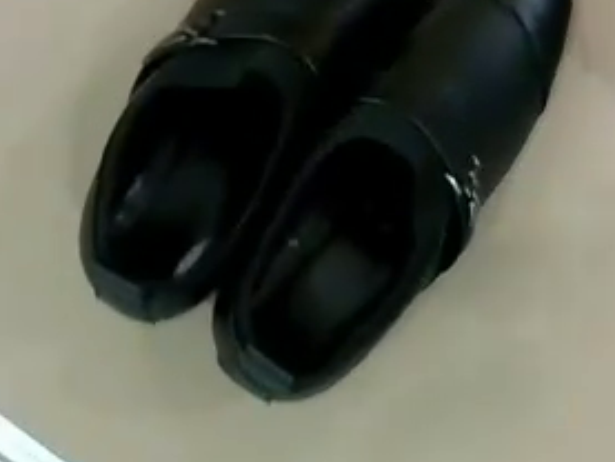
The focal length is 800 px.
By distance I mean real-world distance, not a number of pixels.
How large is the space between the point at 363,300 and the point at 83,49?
204 millimetres

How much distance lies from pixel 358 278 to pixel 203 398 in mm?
125

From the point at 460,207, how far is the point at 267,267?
8.4cm

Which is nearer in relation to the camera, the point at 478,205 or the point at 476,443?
the point at 478,205

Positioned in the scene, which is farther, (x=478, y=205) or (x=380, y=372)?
(x=380, y=372)

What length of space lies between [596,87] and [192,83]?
22.0 centimetres

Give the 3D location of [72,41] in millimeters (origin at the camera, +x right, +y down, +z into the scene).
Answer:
(-123, -102, 406)

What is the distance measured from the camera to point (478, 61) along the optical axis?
34.9cm

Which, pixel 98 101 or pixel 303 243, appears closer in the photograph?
pixel 303 243

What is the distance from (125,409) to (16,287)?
3.39 inches

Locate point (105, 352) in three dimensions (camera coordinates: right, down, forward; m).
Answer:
(-0.104, 0.062, 0.402)

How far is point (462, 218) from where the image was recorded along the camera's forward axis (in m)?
0.332

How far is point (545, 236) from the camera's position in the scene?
1.340 feet

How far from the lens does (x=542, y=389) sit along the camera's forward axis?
1.333 ft

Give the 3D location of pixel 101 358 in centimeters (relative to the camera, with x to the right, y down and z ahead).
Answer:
(-10.6, 6.5, 40.1)

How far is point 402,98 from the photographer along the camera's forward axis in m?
0.322

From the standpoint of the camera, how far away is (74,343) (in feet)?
1.317

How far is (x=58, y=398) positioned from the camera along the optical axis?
400mm

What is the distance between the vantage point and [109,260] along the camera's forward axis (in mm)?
310

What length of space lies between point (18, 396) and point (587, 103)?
339mm

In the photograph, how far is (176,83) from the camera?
0.323m
